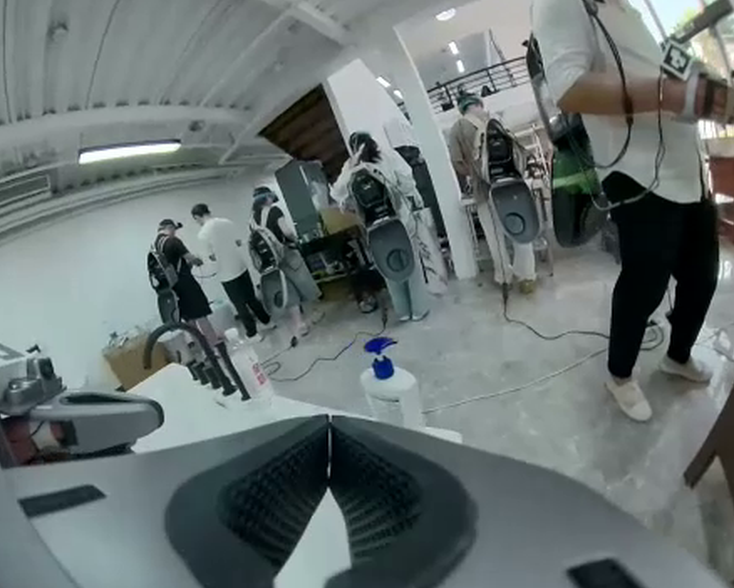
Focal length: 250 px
Q1. Depth of pixel 563,315 from the viewer? [m] Leave out the unit.
A1. 1.49

Q2. Depth of pixel 203,87 from the viewer? [m] Leave out the unit.
A2. 1.95

Q3. Depth of pixel 146,106 from the viewer? [m] Leave out the unit.
A3. 1.66

Q4. Depth of pixel 148,144 from the viewer? [m] Leave out the unit.
A4. 1.89

Q5. Depth of pixel 453,278 from the viewer? [m] Leave out the unit.
A5. 2.71

